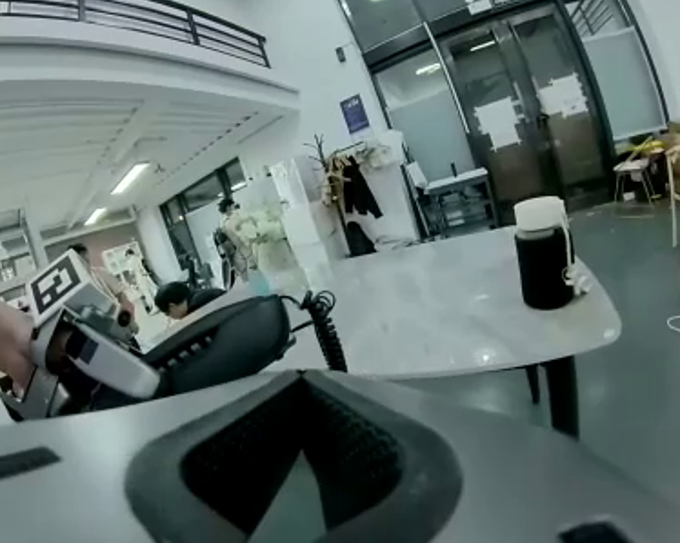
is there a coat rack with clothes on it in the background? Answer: yes, there is
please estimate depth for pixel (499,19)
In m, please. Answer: 2.27
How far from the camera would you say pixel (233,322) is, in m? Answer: 0.20
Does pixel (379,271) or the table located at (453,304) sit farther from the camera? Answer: pixel (379,271)
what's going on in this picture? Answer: it's a tilted view of a bright indoor space with a pale table holding a dark bottle, a black device with a coiled cord in front, and a few people in the background.
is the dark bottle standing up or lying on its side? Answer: standing upright
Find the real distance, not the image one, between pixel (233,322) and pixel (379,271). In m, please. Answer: 0.64
